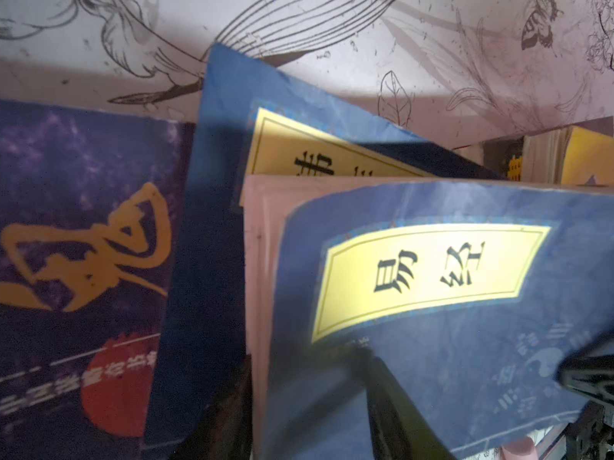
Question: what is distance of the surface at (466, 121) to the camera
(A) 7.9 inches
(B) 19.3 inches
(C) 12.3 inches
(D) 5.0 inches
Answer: (A) 7.9 inches

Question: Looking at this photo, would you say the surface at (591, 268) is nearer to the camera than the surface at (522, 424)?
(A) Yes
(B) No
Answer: (A) Yes

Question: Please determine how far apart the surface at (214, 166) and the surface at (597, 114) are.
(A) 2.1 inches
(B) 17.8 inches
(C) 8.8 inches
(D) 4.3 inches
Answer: (B) 17.8 inches

